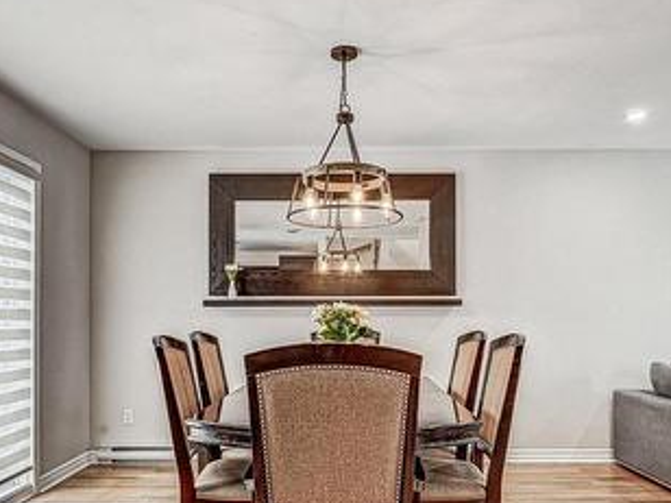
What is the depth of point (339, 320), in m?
3.432
